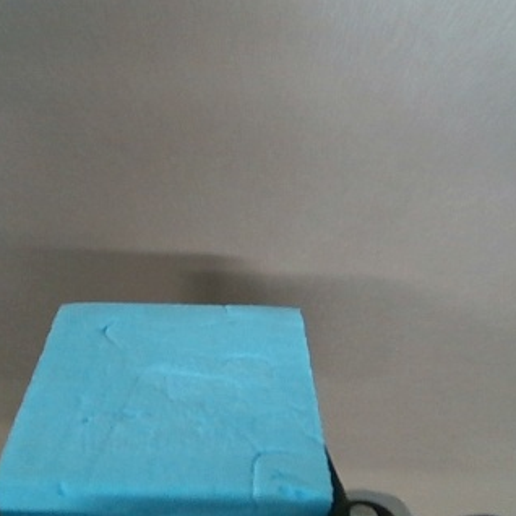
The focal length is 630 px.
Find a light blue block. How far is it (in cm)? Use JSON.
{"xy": [161, 479], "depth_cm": 11.1}
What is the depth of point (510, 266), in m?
0.195
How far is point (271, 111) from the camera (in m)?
0.183
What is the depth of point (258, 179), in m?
0.190
